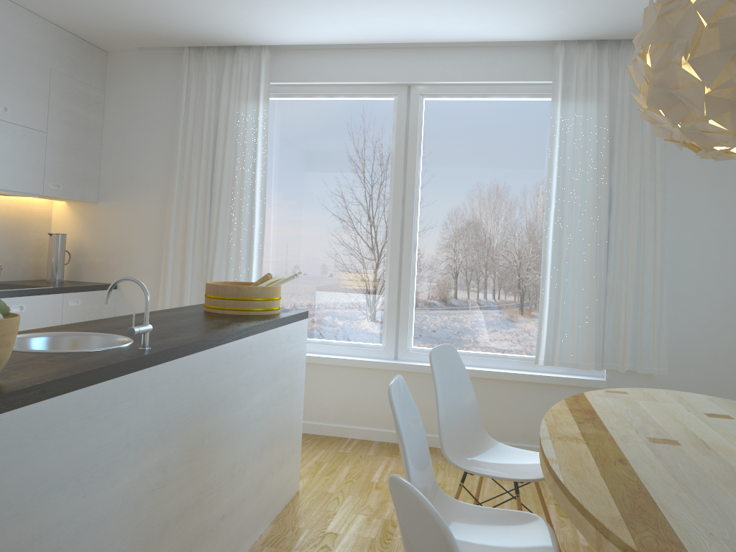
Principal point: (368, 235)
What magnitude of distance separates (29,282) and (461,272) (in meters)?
3.00

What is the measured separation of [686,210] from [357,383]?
242cm

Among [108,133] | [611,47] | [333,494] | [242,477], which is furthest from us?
[108,133]

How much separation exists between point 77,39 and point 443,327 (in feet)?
10.7

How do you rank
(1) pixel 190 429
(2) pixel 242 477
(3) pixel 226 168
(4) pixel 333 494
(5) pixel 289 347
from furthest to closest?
(3) pixel 226 168 → (4) pixel 333 494 → (5) pixel 289 347 → (2) pixel 242 477 → (1) pixel 190 429

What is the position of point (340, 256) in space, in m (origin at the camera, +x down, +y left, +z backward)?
(0.14, 0.20, -4.52)

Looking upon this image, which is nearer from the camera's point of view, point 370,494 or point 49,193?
point 370,494

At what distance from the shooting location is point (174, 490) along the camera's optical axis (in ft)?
6.63

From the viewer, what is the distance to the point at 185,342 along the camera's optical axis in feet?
6.85

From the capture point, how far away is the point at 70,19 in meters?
4.17

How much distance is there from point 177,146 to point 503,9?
8.05 feet

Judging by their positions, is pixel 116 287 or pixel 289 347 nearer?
pixel 289 347

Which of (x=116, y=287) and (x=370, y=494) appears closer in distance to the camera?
(x=370, y=494)

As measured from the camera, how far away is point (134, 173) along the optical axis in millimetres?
4768

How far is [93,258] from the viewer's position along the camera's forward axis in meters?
4.81

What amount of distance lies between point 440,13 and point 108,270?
3037mm

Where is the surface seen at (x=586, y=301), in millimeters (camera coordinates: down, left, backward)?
(412, -1369, -3994)

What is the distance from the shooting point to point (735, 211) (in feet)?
12.9

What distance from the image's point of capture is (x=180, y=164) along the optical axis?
4.63 meters

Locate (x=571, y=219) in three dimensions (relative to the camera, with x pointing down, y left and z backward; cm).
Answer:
(-10, -129, -404)

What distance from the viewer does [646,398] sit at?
2646 millimetres

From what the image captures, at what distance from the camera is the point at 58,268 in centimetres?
464

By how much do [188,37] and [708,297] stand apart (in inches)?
150
